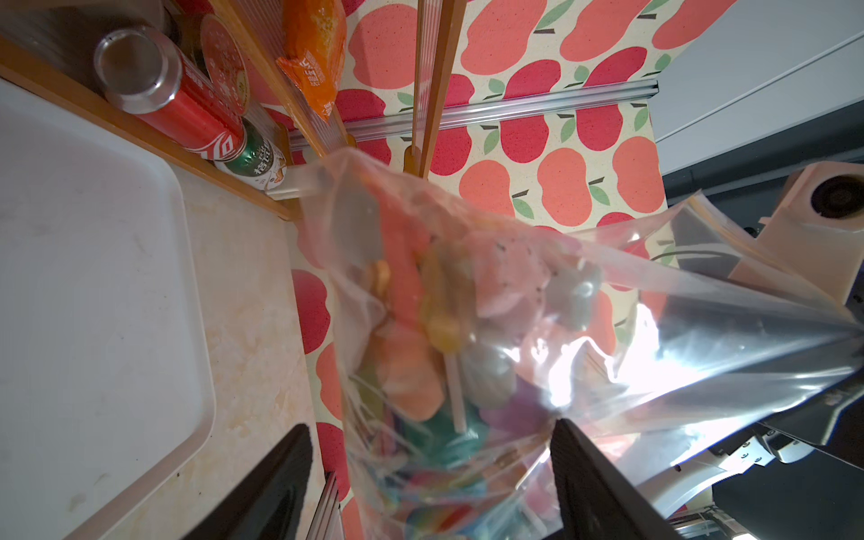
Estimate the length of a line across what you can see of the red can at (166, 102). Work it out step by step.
Physical size ≈ 5.7 cm
Endpoints: (152, 126), (191, 63)
Size in the image = √((191 - 152)² + (126 - 63)²) = 74 px
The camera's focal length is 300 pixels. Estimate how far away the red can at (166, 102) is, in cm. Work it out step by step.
Depth = focal length × physical size / size in the image = 300 × 5.7 / 74 = 23.1 cm
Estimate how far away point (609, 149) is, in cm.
77.5
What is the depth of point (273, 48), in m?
0.228
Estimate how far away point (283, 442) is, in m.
0.083
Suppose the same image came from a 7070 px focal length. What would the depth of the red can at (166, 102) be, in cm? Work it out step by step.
Depth = focal length × physical size / size in the image = 7070 × 5.7 / 74 = 544.6 cm
